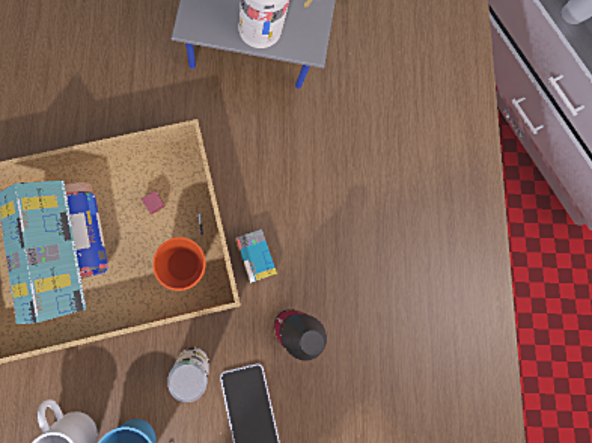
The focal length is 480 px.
Depth of point 57,265 from the viewer? Tell me briefly.
Answer: That's 643 mm.
hey which is further back, point 321,330 or the cup at pixel 178,264
Tell me briefly.
Answer: The farther one is the cup at pixel 178,264.
farther from camera: the box at pixel 39,250 or point 68,410? Tell me briefly.
Answer: Point 68,410, it's more distant.
In the actual world, the box at pixel 39,250 is how far from the cup at pixel 178,264? Tell me briefly.
Answer: Straight line: 223 mm.
Say which is nearer to the lens: point 51,273 or point 169,253. Tell me briefly.
Answer: The nearer one is point 51,273.
Is the separation between point 143,270 and the camera under 2000 mm?
Answer: yes
How far apart, point to point, are point 68,410 and point 8,169? Tell me briefly.
Answer: Roughly 396 mm.
